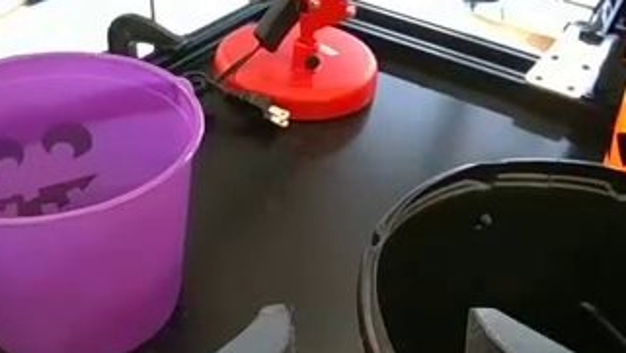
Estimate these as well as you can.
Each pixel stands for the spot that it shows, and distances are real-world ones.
Euclidean distance the spot at (398, 71) to the spot at (595, 114)	18.1 cm
the spot at (595, 114) depth from viewpoint	56.5 cm
the spot at (34, 45) camera depth	236.0 cm
extra depth of the spot at (398, 71) over the spot at (447, 233)	35.4 cm
depth to the spot at (402, 117)	55.0 cm
the spot at (34, 45) to the spot at (447, 233) dist	241.5 cm
